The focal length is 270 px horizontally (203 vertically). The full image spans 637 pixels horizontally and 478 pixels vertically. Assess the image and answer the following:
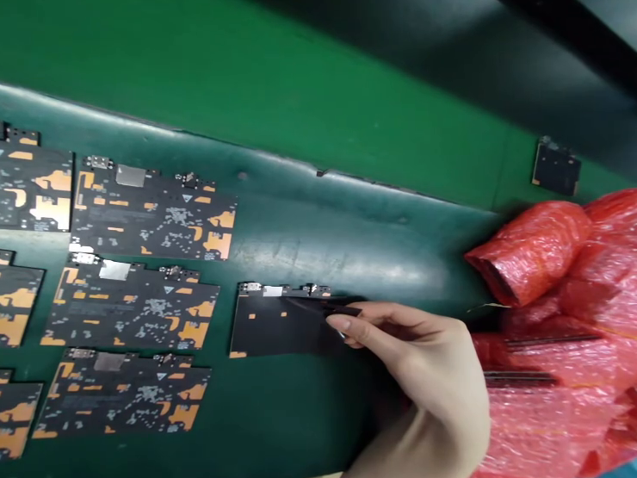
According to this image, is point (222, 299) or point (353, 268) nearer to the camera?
point (222, 299)

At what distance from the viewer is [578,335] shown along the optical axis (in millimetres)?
279

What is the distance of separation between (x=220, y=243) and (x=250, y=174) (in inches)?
2.60

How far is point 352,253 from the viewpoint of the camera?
9.43 inches

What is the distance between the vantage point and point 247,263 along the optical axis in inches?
7.48

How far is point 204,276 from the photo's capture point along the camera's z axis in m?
0.174

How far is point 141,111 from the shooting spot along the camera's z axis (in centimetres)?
16.4

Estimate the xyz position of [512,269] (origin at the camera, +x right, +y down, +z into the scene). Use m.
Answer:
(0.169, 0.038, 0.292)

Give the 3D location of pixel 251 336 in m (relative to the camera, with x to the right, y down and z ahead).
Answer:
(-0.050, 0.096, 0.194)

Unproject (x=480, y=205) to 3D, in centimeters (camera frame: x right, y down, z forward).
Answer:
(16.3, -4.5, 33.3)

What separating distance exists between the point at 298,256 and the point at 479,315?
0.778 ft

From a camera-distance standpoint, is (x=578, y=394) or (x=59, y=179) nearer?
(x=59, y=179)

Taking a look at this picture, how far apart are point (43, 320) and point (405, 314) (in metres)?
0.232

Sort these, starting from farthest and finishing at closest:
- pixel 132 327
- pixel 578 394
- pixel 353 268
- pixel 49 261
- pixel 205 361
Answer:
pixel 578 394, pixel 353 268, pixel 205 361, pixel 132 327, pixel 49 261

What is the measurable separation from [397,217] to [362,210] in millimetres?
39

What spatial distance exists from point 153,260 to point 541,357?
1.029 feet

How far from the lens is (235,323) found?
18.5 centimetres

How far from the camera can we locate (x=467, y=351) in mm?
200

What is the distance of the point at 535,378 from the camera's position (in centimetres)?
24.7

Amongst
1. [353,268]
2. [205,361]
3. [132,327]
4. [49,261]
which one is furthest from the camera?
[353,268]

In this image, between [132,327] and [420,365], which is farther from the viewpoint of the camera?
[420,365]

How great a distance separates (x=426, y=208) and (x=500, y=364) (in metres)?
0.185

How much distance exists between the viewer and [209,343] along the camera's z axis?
0.579 ft
